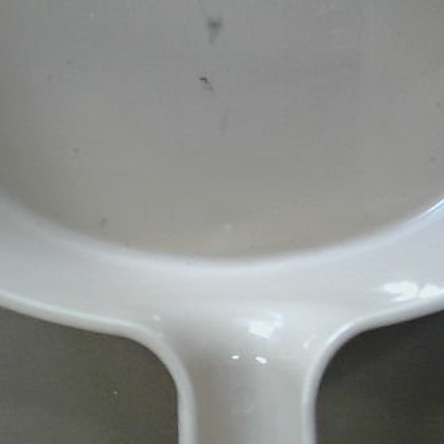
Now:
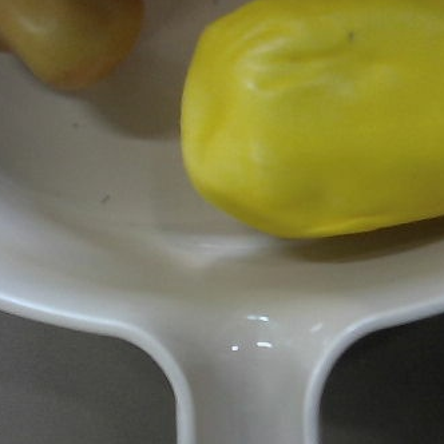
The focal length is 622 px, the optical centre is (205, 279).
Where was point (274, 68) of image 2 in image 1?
out of view
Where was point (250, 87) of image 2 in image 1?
out of view
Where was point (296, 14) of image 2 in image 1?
out of view
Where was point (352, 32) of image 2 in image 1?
out of view
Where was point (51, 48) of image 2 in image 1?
out of view
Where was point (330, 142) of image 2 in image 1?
out of view
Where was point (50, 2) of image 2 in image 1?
out of view
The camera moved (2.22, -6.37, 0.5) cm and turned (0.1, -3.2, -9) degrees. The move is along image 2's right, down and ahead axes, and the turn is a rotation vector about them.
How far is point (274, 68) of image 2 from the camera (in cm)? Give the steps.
Match in image 1: out of view, so can't triangulate
Depth by eye ~ 13.4 cm
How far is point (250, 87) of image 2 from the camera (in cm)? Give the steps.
Match in image 1: out of view, so can't triangulate
Depth by eye ~ 13.6 cm
